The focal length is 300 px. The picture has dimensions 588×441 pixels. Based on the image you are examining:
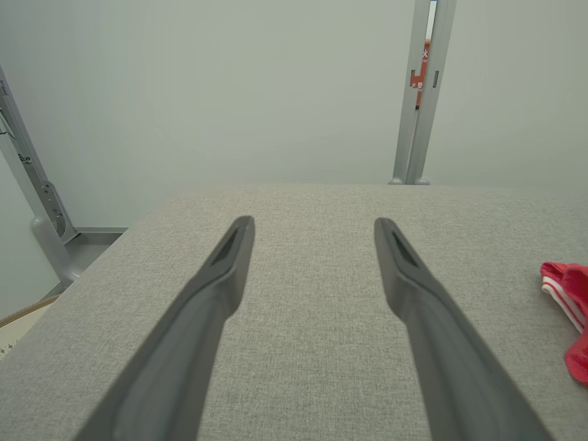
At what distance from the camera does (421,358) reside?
0.070 meters

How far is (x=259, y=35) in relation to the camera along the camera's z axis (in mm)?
623

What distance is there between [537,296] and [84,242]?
114.2 cm

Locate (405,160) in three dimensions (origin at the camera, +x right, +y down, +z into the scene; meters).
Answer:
(0.283, -0.153, 0.750)

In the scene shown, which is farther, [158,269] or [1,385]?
[158,269]

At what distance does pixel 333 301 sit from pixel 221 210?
8.72 inches

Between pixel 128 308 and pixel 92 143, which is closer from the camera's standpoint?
pixel 128 308

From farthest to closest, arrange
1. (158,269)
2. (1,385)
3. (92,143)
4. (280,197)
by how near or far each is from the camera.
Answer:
(92,143), (280,197), (158,269), (1,385)

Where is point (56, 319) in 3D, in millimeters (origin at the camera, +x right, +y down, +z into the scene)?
(-220, 92, 278)

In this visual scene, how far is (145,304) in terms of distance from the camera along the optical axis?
276mm

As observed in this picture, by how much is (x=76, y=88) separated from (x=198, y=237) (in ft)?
2.068

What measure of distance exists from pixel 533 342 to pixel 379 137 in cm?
58.5

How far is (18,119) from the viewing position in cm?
75.4

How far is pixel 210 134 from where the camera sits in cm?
74.6

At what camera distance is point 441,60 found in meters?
0.623

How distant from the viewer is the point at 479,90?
2.116 ft

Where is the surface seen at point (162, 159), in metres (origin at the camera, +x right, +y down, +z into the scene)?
(-0.346, -0.161, 0.790)

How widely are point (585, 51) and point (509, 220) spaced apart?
22.27 inches

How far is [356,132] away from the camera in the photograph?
0.718 m

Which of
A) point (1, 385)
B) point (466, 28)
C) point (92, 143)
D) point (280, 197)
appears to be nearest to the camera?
point (1, 385)

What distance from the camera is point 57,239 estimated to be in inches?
27.11

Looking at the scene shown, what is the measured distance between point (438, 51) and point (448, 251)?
0.523m
